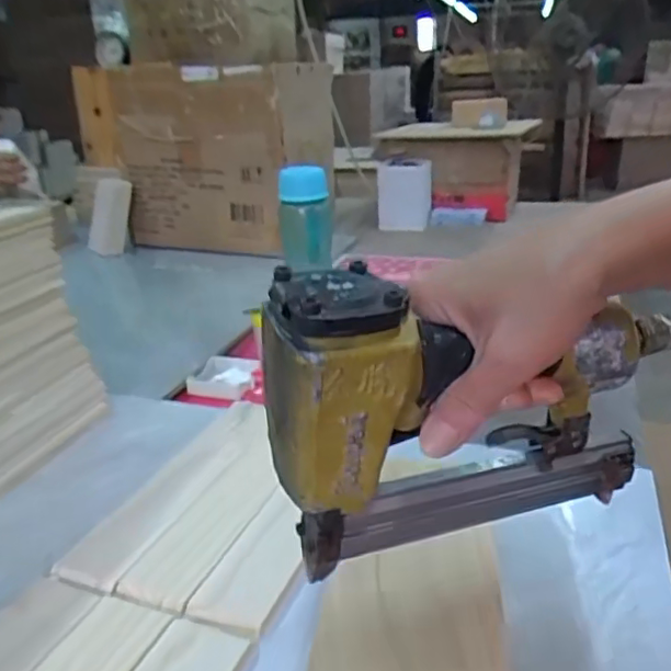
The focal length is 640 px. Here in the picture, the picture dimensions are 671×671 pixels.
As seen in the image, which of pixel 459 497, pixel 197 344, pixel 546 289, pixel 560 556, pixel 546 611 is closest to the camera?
pixel 546 289

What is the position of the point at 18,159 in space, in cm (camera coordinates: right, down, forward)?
(-61.1, -33.9, 122.4)

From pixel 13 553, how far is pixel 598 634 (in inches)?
16.96

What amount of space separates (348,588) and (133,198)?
117.4 cm

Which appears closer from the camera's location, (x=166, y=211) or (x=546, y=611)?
(x=546, y=611)

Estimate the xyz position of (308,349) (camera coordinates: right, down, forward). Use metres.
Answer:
(-0.011, 0.005, 0.250)

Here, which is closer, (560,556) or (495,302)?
(495,302)

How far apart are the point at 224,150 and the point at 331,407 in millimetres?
1061

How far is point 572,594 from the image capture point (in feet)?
1.443

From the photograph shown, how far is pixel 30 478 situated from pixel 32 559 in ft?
0.424

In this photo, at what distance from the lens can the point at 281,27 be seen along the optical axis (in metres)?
1.623

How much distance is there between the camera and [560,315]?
27.9cm

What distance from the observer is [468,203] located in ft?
5.032

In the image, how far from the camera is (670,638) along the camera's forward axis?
40.2 centimetres

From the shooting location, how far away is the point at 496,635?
1.143 ft

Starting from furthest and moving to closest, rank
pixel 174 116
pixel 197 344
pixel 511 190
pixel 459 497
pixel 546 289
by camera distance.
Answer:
1. pixel 511 190
2. pixel 174 116
3. pixel 197 344
4. pixel 459 497
5. pixel 546 289

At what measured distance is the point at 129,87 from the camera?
1206 mm

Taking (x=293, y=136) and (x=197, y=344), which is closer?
(x=197, y=344)

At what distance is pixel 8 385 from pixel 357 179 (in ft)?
6.798

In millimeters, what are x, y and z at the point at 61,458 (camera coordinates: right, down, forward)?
(-270, 122, 627)

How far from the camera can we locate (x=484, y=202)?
1.524 meters

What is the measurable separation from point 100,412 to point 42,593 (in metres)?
0.258

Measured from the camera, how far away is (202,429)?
25.89 inches
